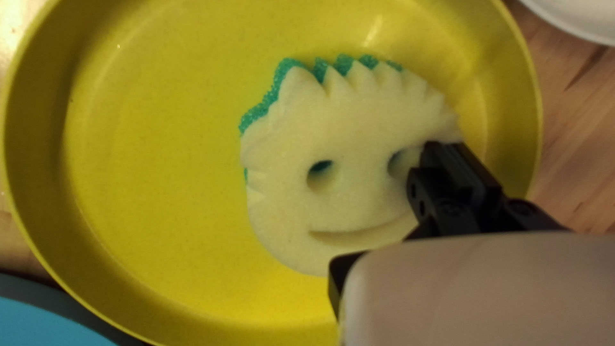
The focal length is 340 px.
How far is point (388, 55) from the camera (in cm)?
15.8
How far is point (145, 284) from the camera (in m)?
0.207
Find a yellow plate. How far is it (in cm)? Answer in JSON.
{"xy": [147, 166], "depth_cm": 17.1}
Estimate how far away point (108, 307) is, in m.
0.189
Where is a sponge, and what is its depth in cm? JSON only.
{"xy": [339, 135], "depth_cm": 13.9}
